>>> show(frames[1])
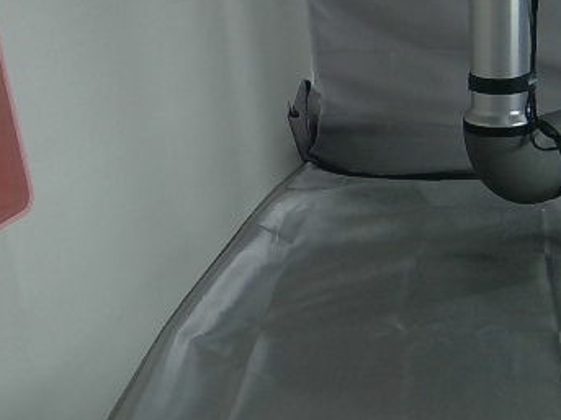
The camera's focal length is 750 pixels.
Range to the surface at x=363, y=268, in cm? approximately 114.4 centimeters
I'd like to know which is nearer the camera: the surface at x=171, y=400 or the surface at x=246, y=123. the surface at x=171, y=400
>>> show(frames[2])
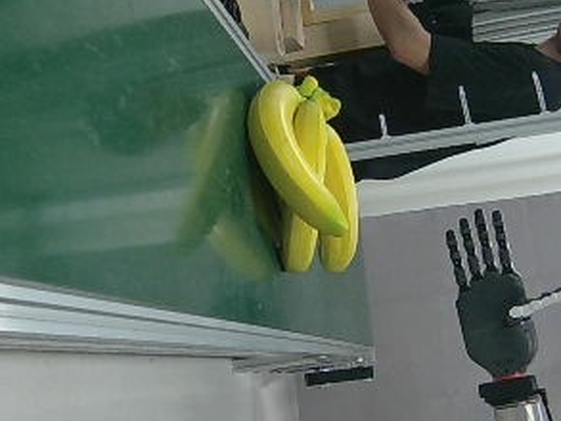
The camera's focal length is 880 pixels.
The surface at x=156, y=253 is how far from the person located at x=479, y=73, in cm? approximately 151.7 centimeters
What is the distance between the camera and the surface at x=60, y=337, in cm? approximately 37.7 centimeters
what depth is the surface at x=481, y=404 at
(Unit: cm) approximately 170.2 centimeters
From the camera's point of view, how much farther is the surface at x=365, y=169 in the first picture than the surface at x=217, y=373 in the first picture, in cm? approximately 62.0 centimeters
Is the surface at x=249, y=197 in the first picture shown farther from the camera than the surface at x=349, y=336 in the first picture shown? yes
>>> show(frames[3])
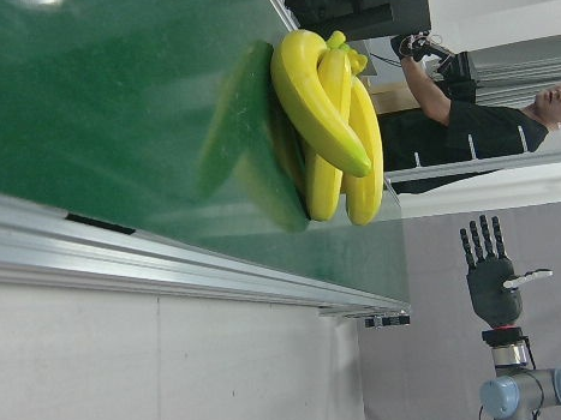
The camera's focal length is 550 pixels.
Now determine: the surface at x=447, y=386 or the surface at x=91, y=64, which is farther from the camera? the surface at x=447, y=386
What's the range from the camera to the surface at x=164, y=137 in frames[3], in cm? approximately 27.4 centimeters
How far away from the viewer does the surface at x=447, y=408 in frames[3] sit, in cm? approximately 162.5 centimeters
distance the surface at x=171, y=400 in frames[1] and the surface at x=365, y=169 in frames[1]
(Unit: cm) approximately 79.0 centimeters
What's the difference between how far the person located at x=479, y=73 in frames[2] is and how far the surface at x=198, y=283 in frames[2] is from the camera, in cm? approximately 131.7 centimeters
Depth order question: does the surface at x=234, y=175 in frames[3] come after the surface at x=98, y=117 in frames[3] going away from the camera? yes
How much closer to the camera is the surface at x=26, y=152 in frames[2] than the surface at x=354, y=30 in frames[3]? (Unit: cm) 96.4 centimeters
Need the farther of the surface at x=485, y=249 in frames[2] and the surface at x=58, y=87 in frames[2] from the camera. the surface at x=485, y=249 in frames[2]
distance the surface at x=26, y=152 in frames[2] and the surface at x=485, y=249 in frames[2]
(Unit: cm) approximately 118.8 centimeters
